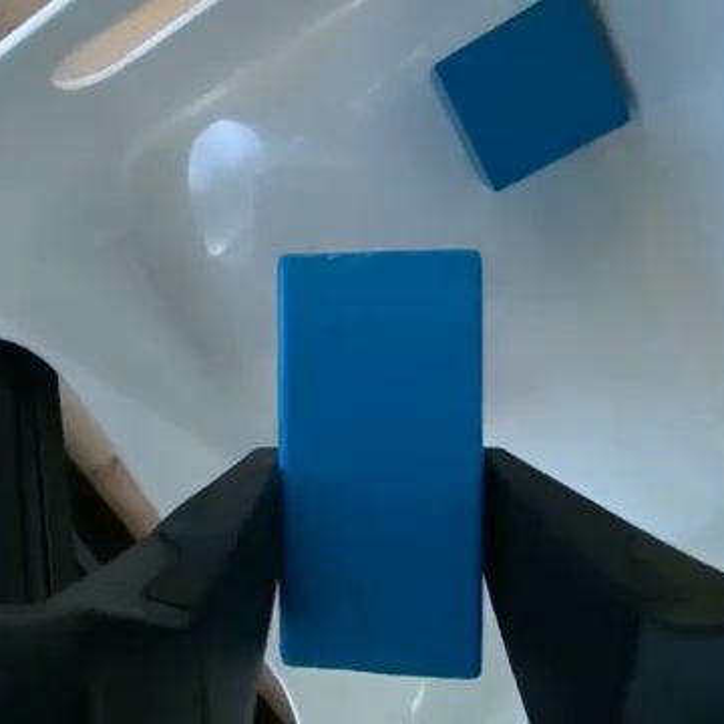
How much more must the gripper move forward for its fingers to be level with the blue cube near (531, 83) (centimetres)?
5.5 centimetres more.
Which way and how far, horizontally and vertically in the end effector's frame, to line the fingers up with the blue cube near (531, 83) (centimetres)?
Go 3.4 centimetres right and 6.5 centimetres up.
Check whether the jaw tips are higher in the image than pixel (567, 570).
Yes.
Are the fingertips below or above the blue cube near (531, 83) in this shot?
In the shot, the fingertips are below the blue cube near (531, 83).
